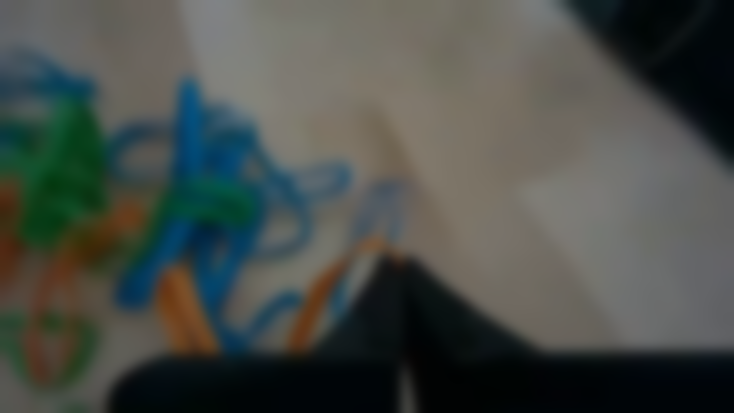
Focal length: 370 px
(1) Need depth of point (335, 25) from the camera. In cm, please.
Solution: 23.6 centimeters.
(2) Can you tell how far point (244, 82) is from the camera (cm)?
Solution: 20.9 centimeters.
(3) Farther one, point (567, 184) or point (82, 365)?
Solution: Point (567, 184).
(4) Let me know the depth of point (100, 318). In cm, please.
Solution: 14.5 centimeters.
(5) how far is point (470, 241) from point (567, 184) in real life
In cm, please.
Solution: 6.4 centimeters.
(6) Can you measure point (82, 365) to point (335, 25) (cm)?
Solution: 21.9 centimeters.
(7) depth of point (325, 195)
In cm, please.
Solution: 17.8 centimeters.
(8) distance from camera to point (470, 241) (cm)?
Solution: 17.1 centimeters.
